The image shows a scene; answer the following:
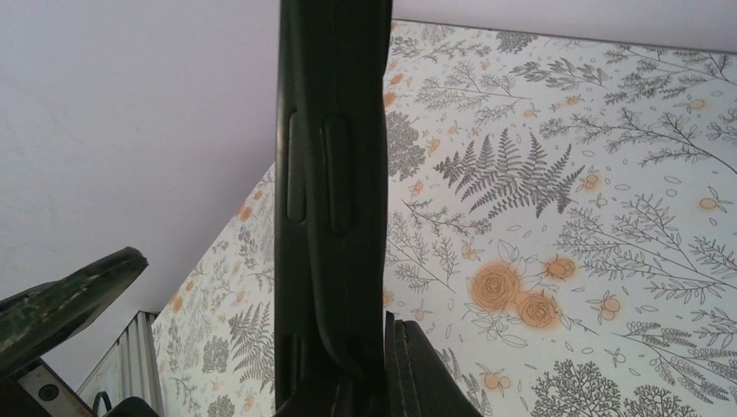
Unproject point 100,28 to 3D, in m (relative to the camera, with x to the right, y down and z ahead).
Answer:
(-0.373, -0.254, 0.511)

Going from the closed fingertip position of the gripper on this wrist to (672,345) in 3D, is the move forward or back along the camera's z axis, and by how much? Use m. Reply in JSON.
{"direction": "forward", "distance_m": 0.146}

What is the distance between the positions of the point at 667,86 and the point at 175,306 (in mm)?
745

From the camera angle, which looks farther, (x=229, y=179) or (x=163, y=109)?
(x=229, y=179)

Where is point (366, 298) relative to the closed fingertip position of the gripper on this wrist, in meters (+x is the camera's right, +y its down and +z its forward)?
(-0.003, -0.019, -0.032)

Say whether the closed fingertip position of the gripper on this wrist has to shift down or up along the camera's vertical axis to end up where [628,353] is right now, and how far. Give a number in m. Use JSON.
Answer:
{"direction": "down", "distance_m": 0.063}

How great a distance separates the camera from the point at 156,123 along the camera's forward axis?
1.965 feet

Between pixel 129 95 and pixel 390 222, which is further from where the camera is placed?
pixel 129 95

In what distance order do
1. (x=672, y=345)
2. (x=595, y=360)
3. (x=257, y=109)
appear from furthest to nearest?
(x=257, y=109), (x=595, y=360), (x=672, y=345)

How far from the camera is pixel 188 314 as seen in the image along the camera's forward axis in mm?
624

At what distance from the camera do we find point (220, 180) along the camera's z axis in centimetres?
69.7

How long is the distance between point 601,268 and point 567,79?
0.203 metres

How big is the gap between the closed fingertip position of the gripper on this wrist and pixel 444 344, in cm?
26.2

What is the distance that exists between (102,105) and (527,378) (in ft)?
2.132

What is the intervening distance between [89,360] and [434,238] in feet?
2.471

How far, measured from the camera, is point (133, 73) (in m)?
0.553

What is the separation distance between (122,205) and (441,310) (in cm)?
56.8

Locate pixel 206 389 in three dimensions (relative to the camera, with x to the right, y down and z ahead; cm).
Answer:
(-22.4, 24.4, 50.7)

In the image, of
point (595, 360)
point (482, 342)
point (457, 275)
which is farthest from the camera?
point (457, 275)

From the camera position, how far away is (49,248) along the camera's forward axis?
60.0 cm

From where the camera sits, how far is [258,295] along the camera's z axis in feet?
1.734

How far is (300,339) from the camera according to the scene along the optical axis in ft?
0.219

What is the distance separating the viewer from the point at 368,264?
0.205 ft

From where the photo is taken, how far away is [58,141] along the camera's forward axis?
0.542 metres

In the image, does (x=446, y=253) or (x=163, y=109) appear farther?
(x=163, y=109)

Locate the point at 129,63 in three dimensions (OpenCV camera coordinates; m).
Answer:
(-0.354, -0.218, 0.545)

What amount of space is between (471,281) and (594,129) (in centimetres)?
17.8
